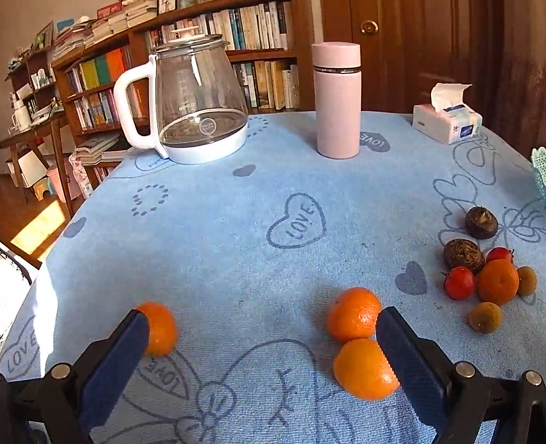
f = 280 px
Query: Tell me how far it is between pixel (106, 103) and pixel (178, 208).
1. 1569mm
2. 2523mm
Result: 1.
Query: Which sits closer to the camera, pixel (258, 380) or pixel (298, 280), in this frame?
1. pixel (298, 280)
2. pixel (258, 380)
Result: 2.
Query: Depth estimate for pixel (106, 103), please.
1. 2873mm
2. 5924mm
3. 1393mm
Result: 3.
